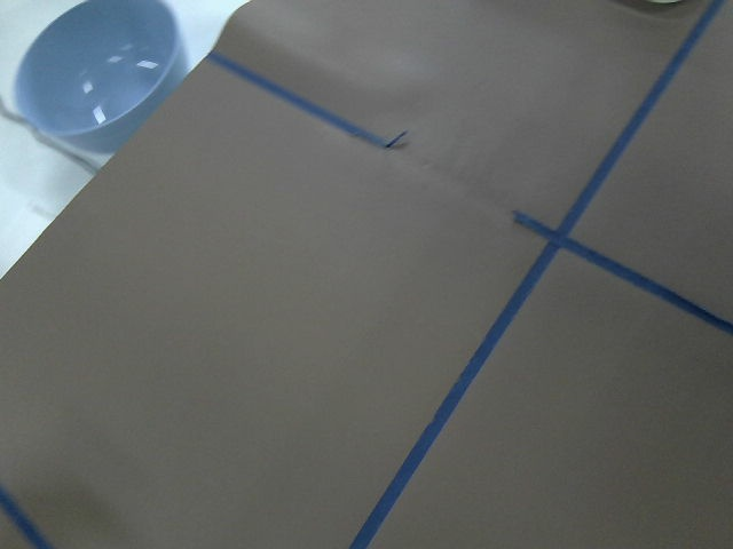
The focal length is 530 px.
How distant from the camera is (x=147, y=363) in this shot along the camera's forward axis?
1.388ft

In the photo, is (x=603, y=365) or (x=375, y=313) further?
(x=375, y=313)

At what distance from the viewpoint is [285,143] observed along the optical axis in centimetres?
47.5

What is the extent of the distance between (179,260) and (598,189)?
13.57 inches

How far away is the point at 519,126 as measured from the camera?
0.444 meters

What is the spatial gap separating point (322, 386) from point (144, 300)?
0.170 m

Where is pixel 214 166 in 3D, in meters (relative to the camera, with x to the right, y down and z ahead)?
(-0.137, -0.100, 0.478)

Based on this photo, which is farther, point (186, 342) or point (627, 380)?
point (186, 342)

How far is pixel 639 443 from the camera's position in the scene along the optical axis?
1.138 ft

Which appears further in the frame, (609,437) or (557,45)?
(557,45)

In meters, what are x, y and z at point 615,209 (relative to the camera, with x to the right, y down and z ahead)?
(0.189, -0.052, 0.406)

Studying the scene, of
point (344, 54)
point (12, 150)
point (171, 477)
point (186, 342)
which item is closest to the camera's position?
point (171, 477)

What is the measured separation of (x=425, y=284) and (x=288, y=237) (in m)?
0.122

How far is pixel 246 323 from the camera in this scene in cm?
42.2

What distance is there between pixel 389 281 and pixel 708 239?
0.234 metres

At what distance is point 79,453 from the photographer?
0.406m

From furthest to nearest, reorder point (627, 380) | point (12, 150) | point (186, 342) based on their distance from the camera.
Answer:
point (12, 150)
point (186, 342)
point (627, 380)

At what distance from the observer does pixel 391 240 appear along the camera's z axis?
0.426 m

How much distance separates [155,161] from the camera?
49.2 centimetres

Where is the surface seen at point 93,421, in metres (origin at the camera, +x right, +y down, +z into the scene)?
(-0.213, 0.112, 0.413)

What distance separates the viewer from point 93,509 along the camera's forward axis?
0.390 metres

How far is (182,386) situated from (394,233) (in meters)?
0.204

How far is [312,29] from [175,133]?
16.6 centimetres
